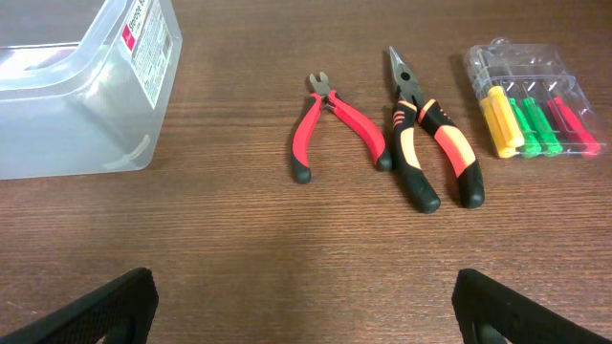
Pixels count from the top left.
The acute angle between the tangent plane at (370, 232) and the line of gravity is 90°.
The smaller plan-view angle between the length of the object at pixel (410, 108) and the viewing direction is 6°.
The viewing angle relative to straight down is 32°.
